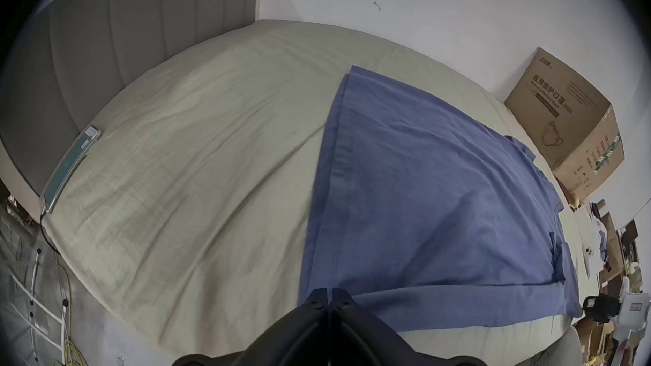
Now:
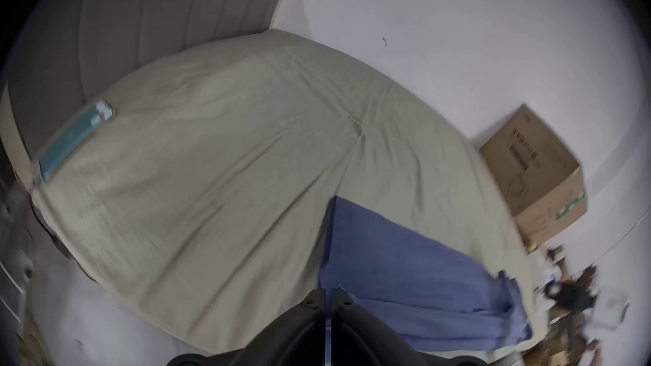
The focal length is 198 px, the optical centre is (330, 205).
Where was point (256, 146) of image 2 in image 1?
[231, 124]
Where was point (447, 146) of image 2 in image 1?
[467, 98]
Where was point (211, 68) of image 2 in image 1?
[192, 66]
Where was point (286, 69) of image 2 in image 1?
[270, 48]
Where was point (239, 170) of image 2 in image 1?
[209, 153]
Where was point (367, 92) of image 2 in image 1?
[366, 54]
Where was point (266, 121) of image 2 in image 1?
[244, 98]
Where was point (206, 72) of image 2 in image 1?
[185, 71]
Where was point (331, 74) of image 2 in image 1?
[323, 44]
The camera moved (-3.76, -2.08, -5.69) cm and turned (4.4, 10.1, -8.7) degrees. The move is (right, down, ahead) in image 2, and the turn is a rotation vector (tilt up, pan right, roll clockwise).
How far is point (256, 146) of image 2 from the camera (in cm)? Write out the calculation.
Same point in image 1: (231, 124)
Lens distortion: too large to triangulate
Depth by eye ≈ 24.3 cm
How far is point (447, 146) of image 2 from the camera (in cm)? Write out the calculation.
Same point in image 1: (467, 98)
Lens distortion: too large to triangulate
Depth by eye ≈ 64.0 cm
